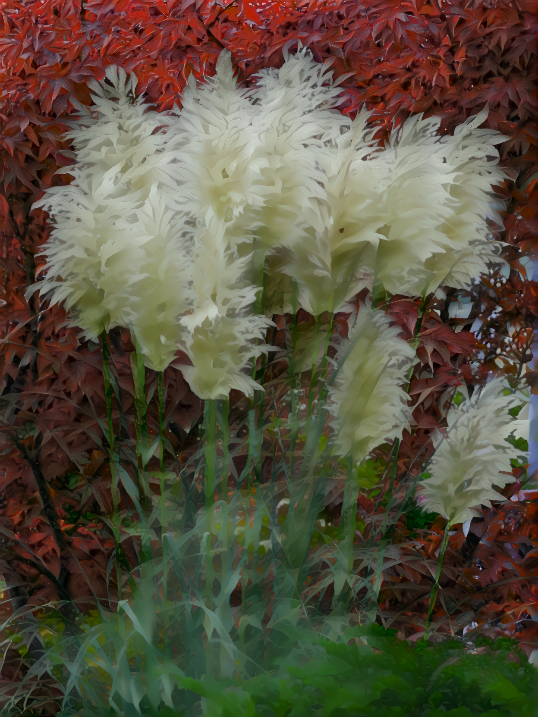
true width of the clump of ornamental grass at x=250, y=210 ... 3.9 ft
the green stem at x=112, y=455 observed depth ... 7.0 ft
